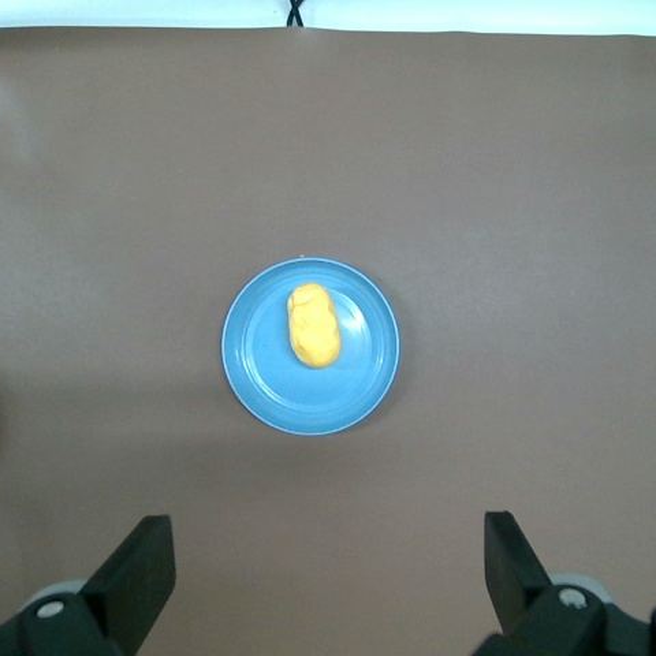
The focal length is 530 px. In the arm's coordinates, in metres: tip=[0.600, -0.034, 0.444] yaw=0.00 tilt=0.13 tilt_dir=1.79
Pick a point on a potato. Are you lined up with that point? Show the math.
Potato: pixel (313, 327)
Where the gripper would land: (362, 386)
Offset right in the image ≈ -0.051 m
Offset up in the image ≈ 0.067 m
Image right, in the arm's axes = (cos(yaw), sin(yaw)) = (cos(0.00), sin(0.00)) = (1.000, 0.000)
Image up, in the arm's axes = (-sin(yaw), cos(yaw)) = (0.000, 1.000)
Move = offset right · image right + offset up · image up = -0.051 · (1.000, 0.000) + 0.067 · (0.000, 1.000) = (-0.051, 0.067) m
Goal = tip + move = (0.600, -0.034) + (-0.051, 0.067) = (0.549, 0.033) m
Length of the move = √((-0.051)² + 0.067²) = 0.084 m
Lined up (within 0.02 m)? 0.084 ≥ 0.02, so no
